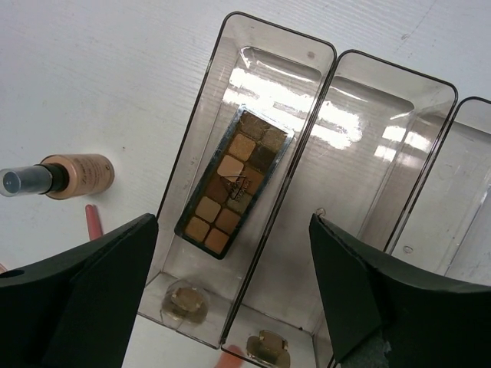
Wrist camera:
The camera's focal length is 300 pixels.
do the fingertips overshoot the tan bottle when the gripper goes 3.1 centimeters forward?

No

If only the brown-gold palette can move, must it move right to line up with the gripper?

No

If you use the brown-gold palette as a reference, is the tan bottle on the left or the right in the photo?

Left

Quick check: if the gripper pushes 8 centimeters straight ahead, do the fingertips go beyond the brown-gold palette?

No

